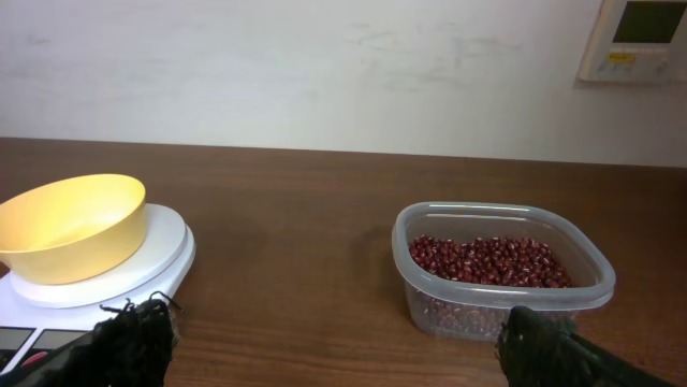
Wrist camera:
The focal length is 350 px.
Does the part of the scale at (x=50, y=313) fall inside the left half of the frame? Yes
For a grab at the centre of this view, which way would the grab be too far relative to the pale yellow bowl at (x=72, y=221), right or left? Right
